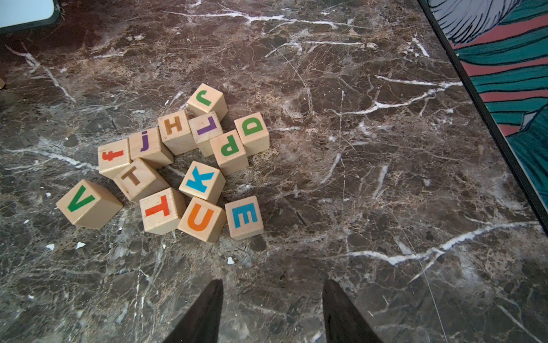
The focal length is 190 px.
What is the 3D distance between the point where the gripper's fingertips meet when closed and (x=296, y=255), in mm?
98

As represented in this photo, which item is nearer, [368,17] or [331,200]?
[331,200]

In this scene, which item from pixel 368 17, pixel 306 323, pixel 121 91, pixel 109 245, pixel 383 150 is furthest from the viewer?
pixel 368 17

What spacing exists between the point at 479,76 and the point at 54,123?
624 millimetres

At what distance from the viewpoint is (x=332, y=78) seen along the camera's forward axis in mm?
266

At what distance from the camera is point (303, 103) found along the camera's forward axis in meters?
0.251

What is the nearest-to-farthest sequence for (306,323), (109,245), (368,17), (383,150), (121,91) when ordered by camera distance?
(306,323)
(109,245)
(383,150)
(121,91)
(368,17)

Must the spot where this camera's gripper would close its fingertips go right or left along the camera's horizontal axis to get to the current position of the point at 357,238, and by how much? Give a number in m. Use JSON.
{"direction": "right", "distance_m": 0.086}

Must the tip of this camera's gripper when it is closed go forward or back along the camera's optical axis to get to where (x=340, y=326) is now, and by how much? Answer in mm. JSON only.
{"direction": "back", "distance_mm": 25}

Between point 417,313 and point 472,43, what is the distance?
0.414 meters

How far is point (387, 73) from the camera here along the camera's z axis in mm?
270

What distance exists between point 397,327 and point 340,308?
5.93 inches

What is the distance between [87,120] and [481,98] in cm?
56.7

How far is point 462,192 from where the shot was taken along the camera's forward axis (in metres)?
0.211

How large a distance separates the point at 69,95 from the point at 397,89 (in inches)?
17.25

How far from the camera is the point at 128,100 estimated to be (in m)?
0.250

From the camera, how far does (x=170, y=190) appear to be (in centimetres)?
17.9

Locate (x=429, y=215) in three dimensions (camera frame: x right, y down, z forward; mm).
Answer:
(167, 39, 202)

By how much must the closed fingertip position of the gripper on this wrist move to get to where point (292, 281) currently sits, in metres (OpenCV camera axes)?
(0.020, 0.042, 0.085)

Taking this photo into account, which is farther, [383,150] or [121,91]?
[121,91]

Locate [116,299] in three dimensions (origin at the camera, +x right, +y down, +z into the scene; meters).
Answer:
(-0.141, 0.105, 0.174)

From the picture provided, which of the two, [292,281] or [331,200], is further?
[331,200]

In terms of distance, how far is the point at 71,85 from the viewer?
258 mm

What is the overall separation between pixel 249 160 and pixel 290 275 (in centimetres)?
12.0

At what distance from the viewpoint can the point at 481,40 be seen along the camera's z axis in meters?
0.310

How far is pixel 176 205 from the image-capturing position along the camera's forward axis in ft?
0.584

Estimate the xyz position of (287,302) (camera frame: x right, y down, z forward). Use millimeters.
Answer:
(15, 107, 174)
